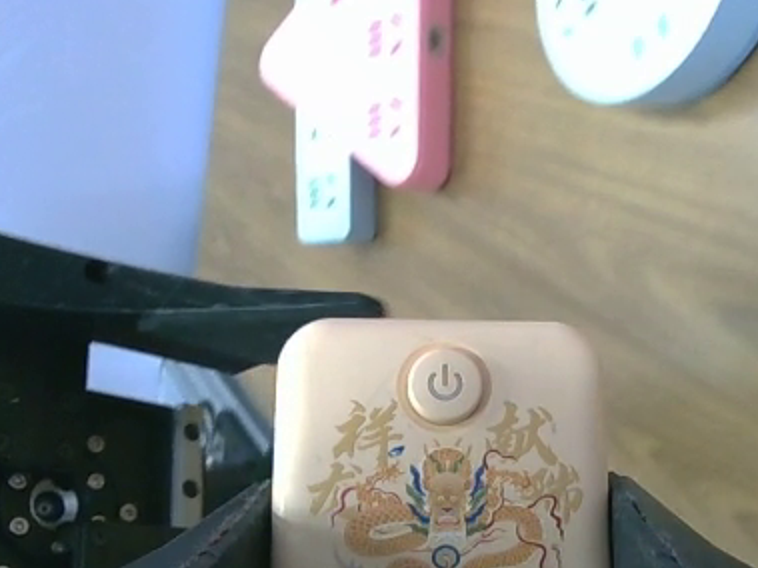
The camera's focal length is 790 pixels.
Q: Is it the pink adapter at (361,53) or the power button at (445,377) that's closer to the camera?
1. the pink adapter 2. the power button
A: 2
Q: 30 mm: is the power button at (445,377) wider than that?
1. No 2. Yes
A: 1
